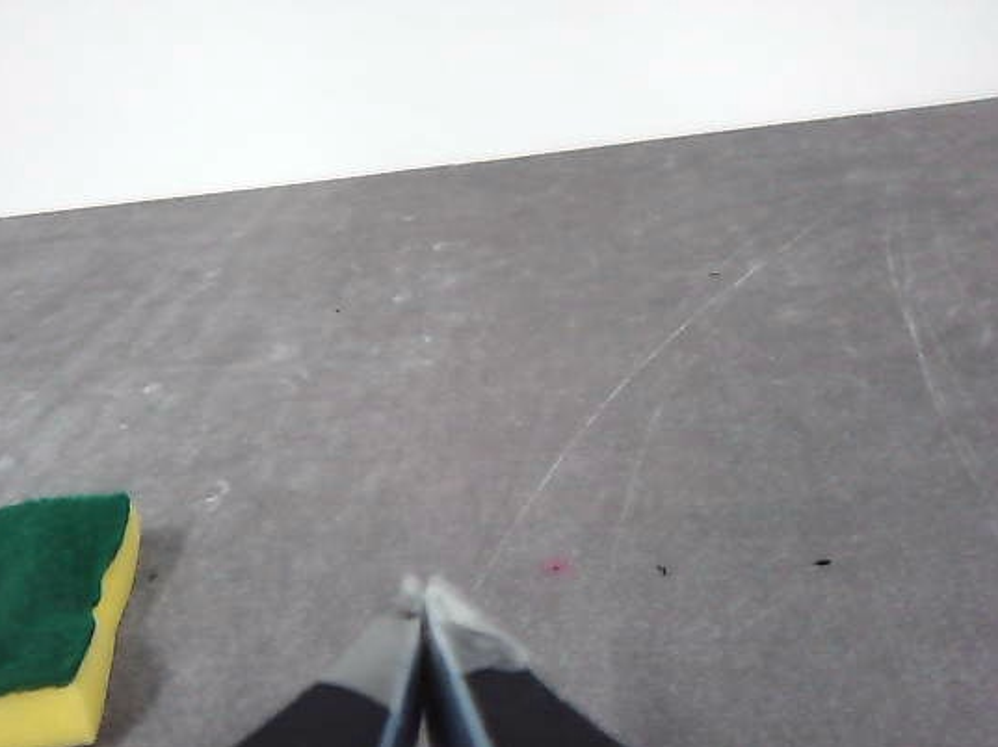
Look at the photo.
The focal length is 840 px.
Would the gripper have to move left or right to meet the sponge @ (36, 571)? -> That's left.
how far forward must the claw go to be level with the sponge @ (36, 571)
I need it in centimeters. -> 14.1 cm.
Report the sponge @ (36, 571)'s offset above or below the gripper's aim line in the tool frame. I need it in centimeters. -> Move the gripper 7.5 cm down.
